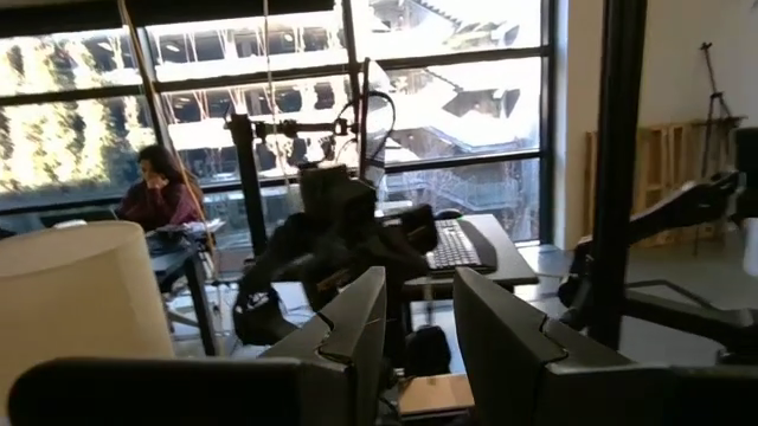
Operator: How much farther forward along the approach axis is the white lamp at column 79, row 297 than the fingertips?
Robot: About 8.1 inches
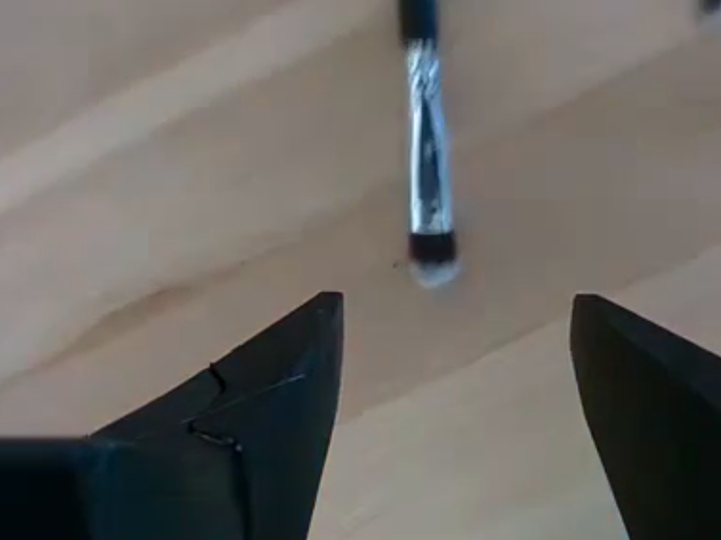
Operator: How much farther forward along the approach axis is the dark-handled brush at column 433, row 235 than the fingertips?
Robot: About 1.4 inches
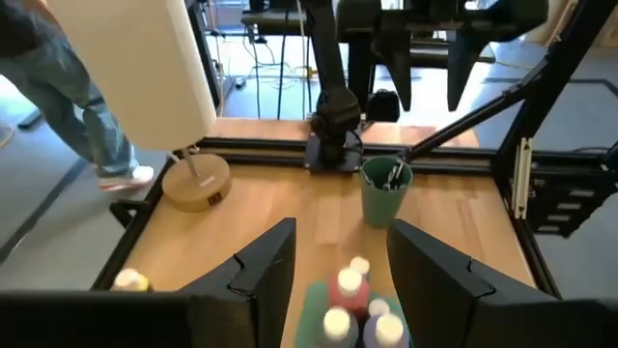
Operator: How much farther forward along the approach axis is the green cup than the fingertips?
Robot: About 14.8 inches
